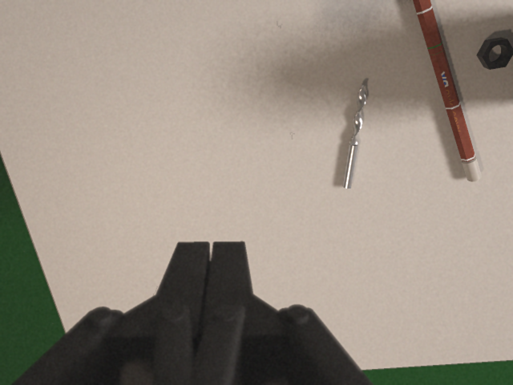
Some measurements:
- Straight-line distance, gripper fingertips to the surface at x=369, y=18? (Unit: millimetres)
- 147 millimeters
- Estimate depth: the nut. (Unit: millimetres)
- 215 millimeters
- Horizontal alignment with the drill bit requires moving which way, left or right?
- right
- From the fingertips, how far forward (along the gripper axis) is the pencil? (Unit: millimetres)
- 108 millimeters
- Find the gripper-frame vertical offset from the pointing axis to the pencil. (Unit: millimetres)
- up: 29 millimeters
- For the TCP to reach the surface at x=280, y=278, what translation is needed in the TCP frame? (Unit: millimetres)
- right: 30 millimeters, down: 88 millimeters and forward: 118 millimeters
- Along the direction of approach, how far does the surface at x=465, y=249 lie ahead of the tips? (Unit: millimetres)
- 114 millimeters
